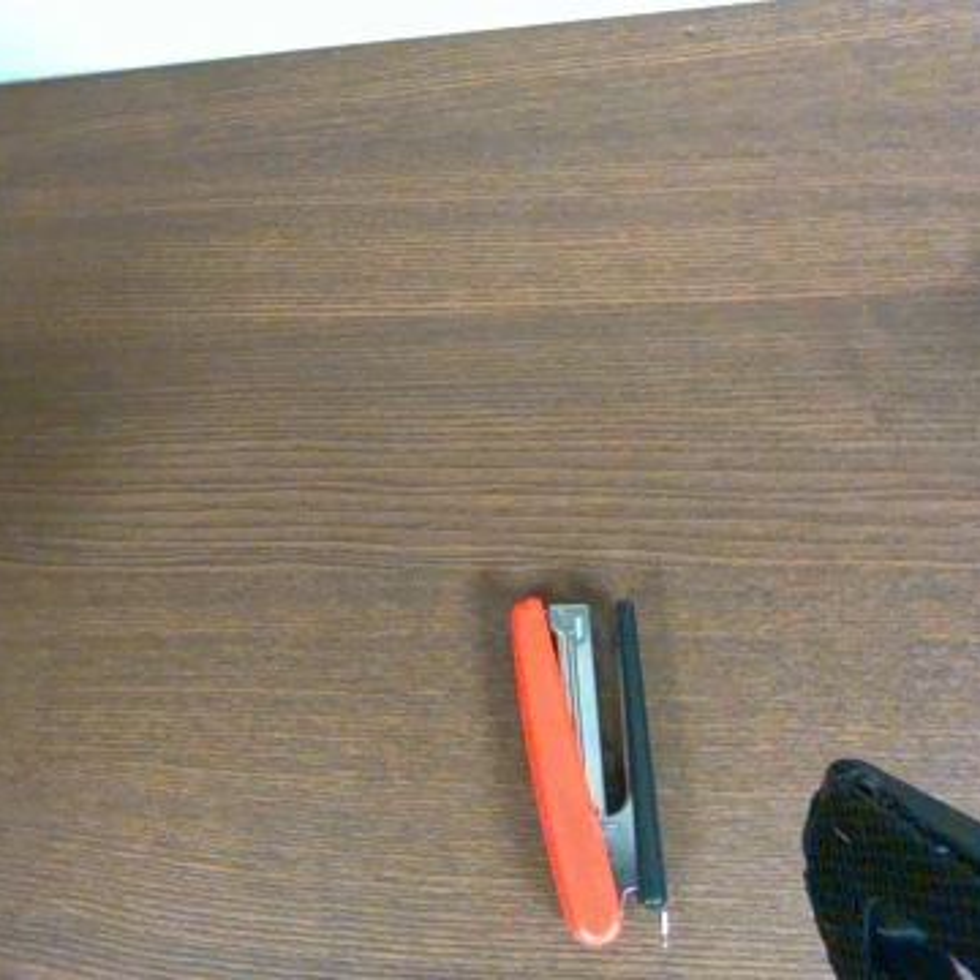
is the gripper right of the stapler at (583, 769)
no
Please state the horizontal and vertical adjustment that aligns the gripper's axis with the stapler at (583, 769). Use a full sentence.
To line the gripper up with the stapler at (583, 769) in its own frame, it should move 2.4 inches right and 4.9 inches down.
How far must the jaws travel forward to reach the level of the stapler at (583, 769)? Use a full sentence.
In the gripper's forward direction, the gap from the tips to the stapler at (583, 769) measures 5.3 inches.
